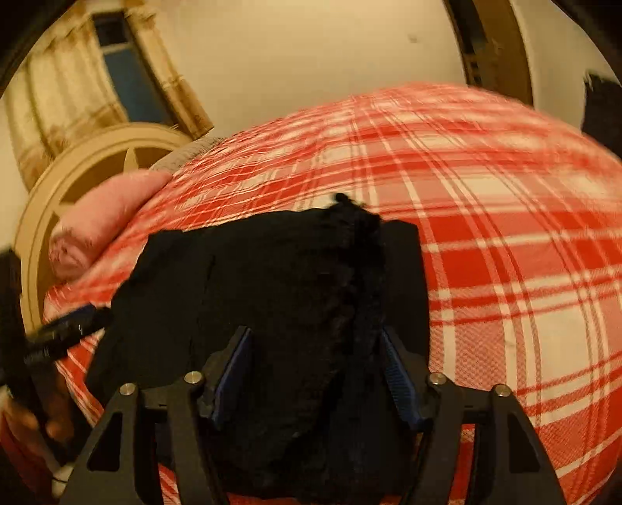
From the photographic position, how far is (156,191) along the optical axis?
33.26 inches

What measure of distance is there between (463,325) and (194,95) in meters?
2.171

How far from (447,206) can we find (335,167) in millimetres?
188

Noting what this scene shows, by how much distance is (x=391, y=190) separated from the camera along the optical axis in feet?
0.759

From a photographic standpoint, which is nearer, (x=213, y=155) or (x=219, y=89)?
(x=213, y=155)

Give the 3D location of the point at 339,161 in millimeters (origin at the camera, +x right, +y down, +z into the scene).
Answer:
(43, -140, 347)

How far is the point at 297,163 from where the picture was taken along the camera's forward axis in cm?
41.9

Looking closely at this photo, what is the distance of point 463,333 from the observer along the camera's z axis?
0.360 ft

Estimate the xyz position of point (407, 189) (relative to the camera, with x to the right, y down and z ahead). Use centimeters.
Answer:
(9.7, -6.5, 22.4)

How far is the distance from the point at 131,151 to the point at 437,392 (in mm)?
1709

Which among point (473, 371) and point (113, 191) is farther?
point (113, 191)

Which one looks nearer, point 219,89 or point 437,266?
point 437,266

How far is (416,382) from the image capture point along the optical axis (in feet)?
0.224

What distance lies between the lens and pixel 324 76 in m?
1.610

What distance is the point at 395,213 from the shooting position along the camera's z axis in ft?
0.656

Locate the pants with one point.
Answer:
[272, 280]

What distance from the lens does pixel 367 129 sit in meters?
0.435

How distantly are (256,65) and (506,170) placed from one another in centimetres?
208.9
